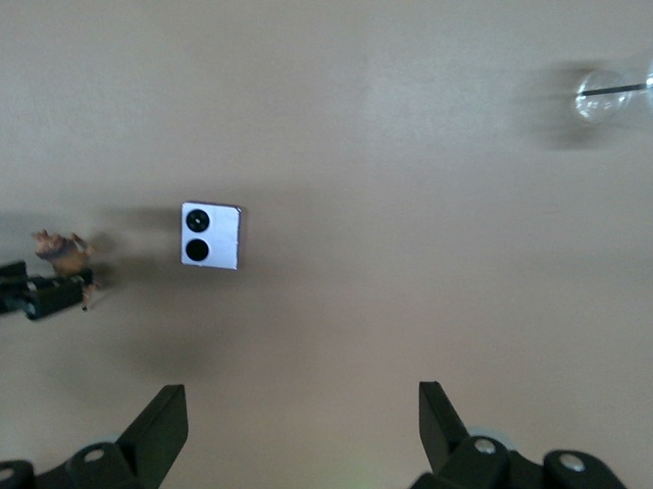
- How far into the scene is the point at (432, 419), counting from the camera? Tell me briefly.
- The distance from the camera to the point at (432, 419) is 0.129 meters.
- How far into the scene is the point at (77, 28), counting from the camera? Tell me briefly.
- The distance from the camera to the point at (77, 28) is 0.475 meters.
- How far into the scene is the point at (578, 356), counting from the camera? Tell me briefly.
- The distance from the camera to the point at (578, 356) is 0.564 meters.
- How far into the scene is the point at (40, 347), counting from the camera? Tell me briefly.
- The distance from the camera to the point at (40, 347) is 0.583 meters.
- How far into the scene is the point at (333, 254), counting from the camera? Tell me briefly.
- The distance from the camera to the point at (333, 254) is 0.537 meters.
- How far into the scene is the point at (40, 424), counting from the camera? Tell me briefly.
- The distance from the camera to the point at (40, 424) is 0.617 meters.
